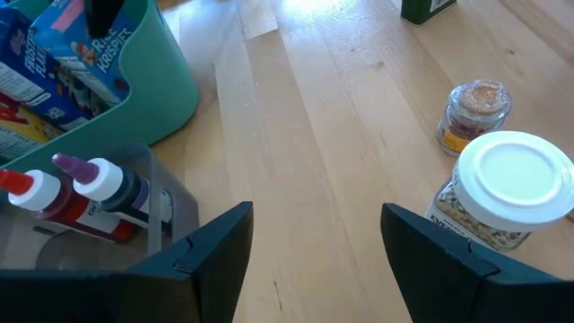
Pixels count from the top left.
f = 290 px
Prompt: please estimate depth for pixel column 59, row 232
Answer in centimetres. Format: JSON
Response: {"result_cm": 30.2}

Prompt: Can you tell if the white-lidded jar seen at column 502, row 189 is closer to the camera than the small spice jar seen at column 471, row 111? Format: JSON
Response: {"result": true}

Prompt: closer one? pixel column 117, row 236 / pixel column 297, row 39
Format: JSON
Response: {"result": "pixel column 117, row 236"}

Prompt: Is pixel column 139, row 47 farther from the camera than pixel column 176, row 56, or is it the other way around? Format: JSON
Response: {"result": "pixel column 176, row 56"}

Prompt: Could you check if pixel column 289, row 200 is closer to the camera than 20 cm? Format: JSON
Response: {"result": false}

